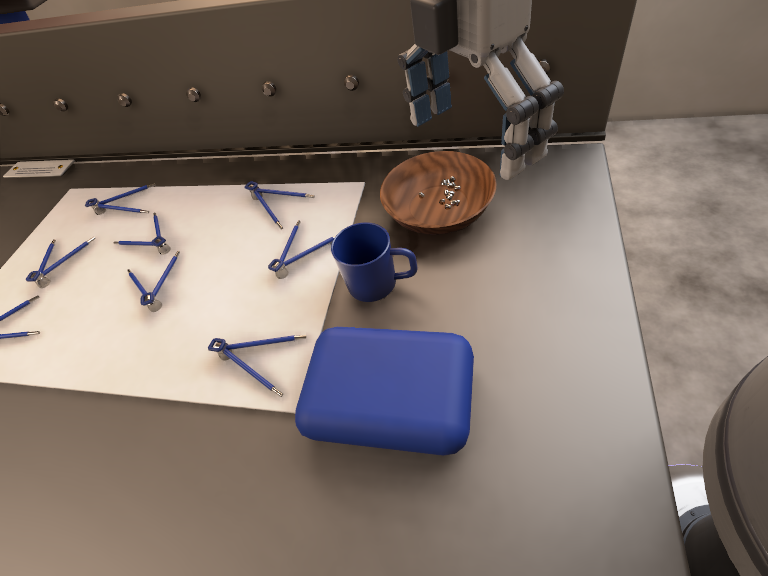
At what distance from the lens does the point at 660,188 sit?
1.772 metres

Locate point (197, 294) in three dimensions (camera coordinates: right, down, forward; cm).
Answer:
(-32.1, 1.1, 77.6)

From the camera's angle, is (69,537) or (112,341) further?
(112,341)

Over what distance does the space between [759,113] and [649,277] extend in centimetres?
109.0

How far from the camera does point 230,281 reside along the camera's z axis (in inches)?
30.81

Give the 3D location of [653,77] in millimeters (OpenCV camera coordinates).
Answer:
(1133, -885, 1895)

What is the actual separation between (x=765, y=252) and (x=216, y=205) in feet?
5.682

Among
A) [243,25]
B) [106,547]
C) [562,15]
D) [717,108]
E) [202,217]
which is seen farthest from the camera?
[717,108]

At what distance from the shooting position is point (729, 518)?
1.378 feet

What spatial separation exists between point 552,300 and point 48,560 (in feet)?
2.410

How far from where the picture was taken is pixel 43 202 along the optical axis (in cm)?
105.1

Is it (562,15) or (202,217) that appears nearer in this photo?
(562,15)

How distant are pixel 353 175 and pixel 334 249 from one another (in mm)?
301

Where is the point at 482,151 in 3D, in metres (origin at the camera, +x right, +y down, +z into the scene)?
(0.196, -0.272, 0.898)

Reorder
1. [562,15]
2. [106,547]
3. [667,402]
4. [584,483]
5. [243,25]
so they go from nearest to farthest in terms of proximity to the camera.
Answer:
[584,483] → [106,547] → [562,15] → [243,25] → [667,402]

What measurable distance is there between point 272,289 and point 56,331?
38.6 centimetres

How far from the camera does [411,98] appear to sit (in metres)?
0.460

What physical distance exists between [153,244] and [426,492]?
2.137 ft

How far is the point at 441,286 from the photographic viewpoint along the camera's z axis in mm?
708

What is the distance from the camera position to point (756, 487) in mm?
378

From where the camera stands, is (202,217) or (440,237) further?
(202,217)

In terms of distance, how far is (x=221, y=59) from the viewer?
86.6 centimetres

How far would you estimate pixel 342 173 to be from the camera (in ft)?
3.050
